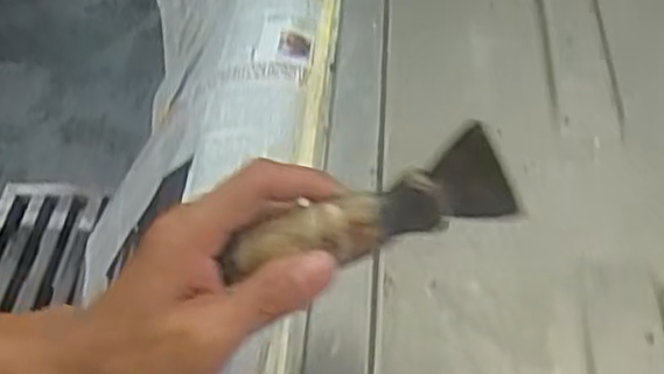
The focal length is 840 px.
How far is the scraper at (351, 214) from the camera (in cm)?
36.6
